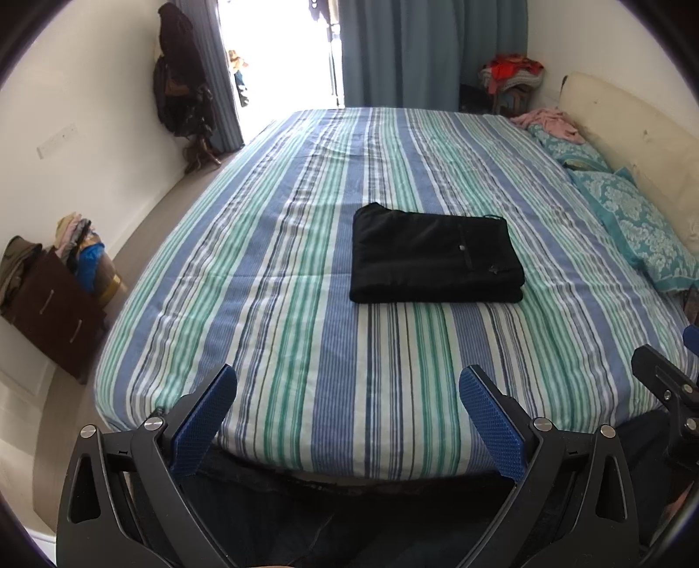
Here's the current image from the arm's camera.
How much distance separates the camera from the surface at <231, 151>, in m? Reply in plain English. Around 2.30 metres.
How far from the camera would you say the striped bed at <306, 349> is, in m? Reply in plain English. Estimated at 0.39 metres.
From the camera, how far is the surface at <323, 239>, in m? Reply in plain English. Around 0.57 metres.
From the striped bed at <306, 349>, how far is the surface at <184, 128>, in m? Reply in plain English. They're about 2.45 metres apart.
Find the distance between the surface at <274, 111> and the camera. [m] Reply in plain English. 2.66 metres or so.
